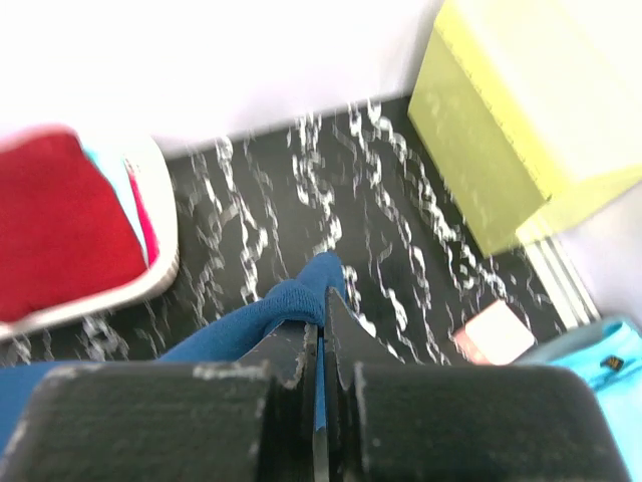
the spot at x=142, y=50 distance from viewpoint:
17.7 inches
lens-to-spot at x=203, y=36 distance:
18.0 inches
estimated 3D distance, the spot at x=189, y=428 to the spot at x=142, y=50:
20.6 inches
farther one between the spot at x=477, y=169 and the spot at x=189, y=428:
The spot at x=477, y=169
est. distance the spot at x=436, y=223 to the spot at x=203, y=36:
15.5 inches
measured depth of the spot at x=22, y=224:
20.7 inches
